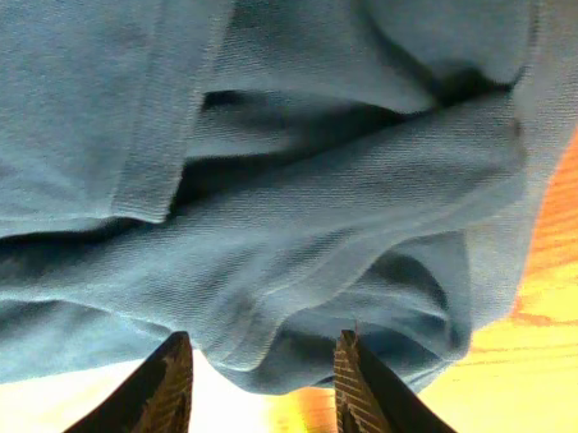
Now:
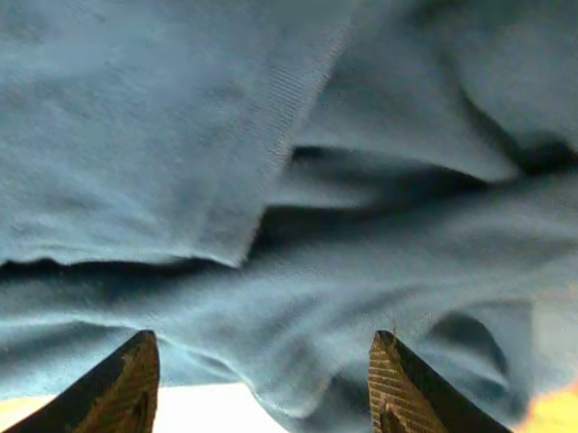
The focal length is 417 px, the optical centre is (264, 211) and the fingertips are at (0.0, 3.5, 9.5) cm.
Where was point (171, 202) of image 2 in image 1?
[84, 161]
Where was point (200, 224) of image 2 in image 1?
[119, 183]
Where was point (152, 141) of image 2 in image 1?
[51, 95]
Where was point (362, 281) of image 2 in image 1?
[293, 227]
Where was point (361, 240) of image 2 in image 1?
[286, 185]
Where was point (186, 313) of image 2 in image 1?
[118, 279]
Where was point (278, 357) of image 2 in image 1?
[218, 314]
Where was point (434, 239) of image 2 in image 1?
[358, 178]
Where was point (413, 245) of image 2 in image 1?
[338, 186]
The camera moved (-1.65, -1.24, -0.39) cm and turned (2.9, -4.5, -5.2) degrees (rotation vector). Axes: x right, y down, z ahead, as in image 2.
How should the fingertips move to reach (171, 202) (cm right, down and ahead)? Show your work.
Same point in image 1: (84, 161)
Lens distortion: small
With the camera's turn undone = (84, 161) rotated by (-2.9, 4.5, 5.2) degrees = (127, 169)
Shift in x = 127 − 171 = -44 px
Pixels from centre = 127 − 264 = -137 px
Depth = (focal length × move right − pixels from centre × move ahead) ÷ shift = (417 × (-1.65) − (-137) × (-0.39)) ÷ (-44) = (-688.05 − 53.43) ÷ (-44) = -741.48 ÷ (-44) = 16.9 cm
Right of the camera = (x − centre x) × depth ÷ focal length = (171 − 264) × 16.9 ÷ 417 = -3.8 cm
Down from the camera = (y − centre y) × depth ÷ focal length = (202 − 211) × 16.9 ÷ 417 = -0.4 cm
Offset = (right, down, depth) − fingertips = (-3.8, -0.4, 16.9) − (0.0, 3.5, 9.5) = (-3.8, -3.9, 7.4) cm
Between the fingers? no
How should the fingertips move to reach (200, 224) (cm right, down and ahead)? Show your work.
Same point in image 1: (119, 183)
Lens distortion: small
With the camera's turn undone = (119, 183) rotated by (-2.9, 4.5, 5.2) degrees = (157, 193)
Shift in x = 157 − 200 = -43 px
Pixels from centre = 157 − 264 = -107 px
Depth = (focal length × move right − pixels from centre × move ahead) ÷ shift = (417 × (-1.65) − (-107) × (-0.39)) ÷ (-43) = (-688.05 − 41.73) ÷ (-43) = -729.78 ÷ (-43) = 17.0 cm
Right of the camera = (x − centre x) × depth ÷ focal length = (200 − 264) × 17.0 ÷ 417 = -2.6 cm
Down from the camera = (y − centre y) × depth ÷ focal length = (224 − 211) × 17.0 ÷ 417 = 0.5 cm
Offset = (right, down, depth) − fingertips = (-2.6, 0.5, 17.0) − (0.0, 3.5, 9.5) = (-2.6, -3.0, 7.5) cm
Between the fingers? no
